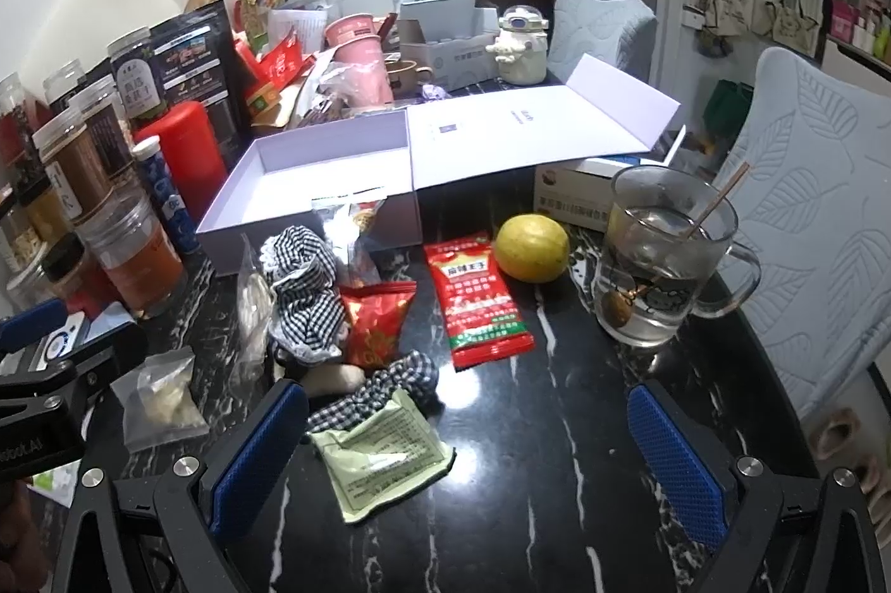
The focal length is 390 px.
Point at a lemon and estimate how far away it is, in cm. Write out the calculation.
Pixel: (532, 248)
Edge pixels: (493, 242), (569, 254)
Size in the image = √((569 − 493)² + (254 − 242)²) = 77 px
Physical size ≈ 6.0 cm
Distance = focal length × physical size / size in the image = 390 × 6.0 / 77 = 30.4 cm
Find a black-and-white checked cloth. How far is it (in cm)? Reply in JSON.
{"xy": [306, 290], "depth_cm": 24.1}
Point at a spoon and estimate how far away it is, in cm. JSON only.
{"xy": [621, 308], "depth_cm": 24.9}
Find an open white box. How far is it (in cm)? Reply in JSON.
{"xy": [298, 177], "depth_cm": 47.9}
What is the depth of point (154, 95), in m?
0.306
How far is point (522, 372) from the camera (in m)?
0.260
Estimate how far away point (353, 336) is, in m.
0.244
